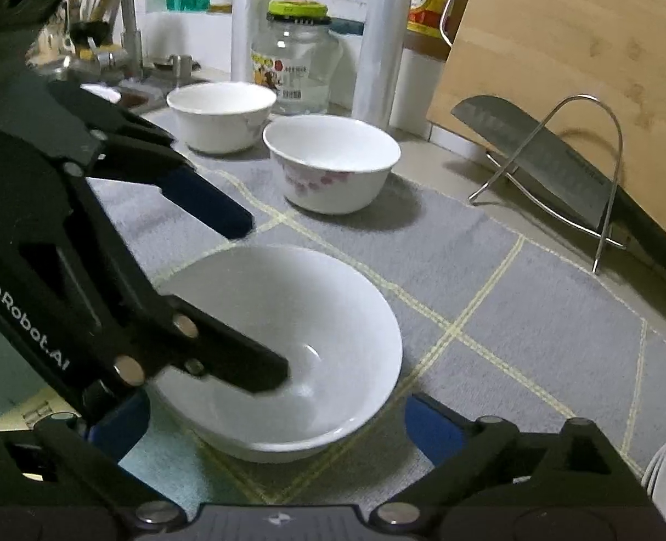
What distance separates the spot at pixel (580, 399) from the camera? 22.5 cm.
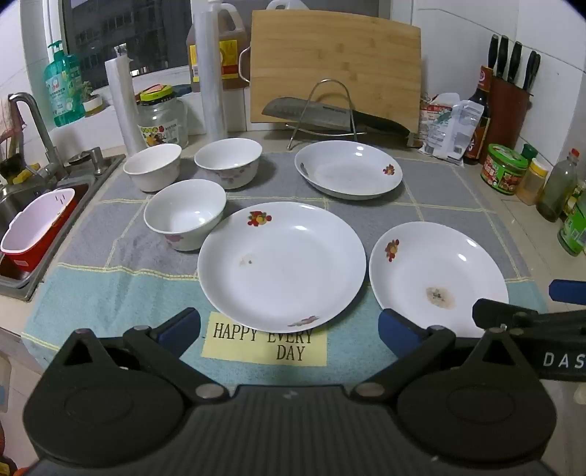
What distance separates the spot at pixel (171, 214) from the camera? 35.5 cm.
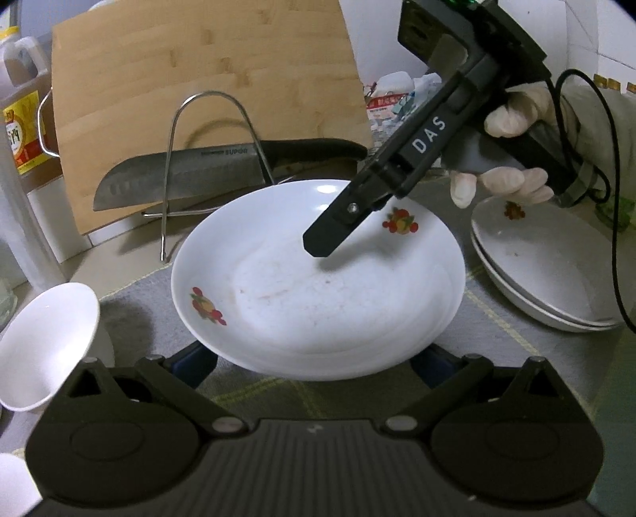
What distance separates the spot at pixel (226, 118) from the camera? 26.4 cm.
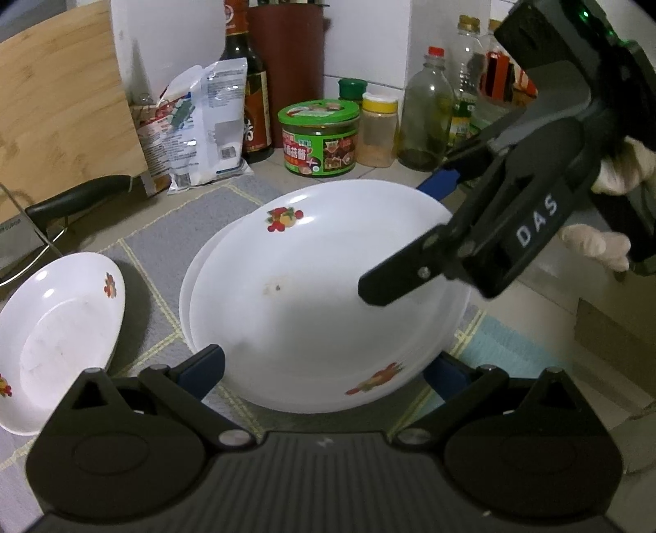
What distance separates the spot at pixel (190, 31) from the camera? 31.0 cm.
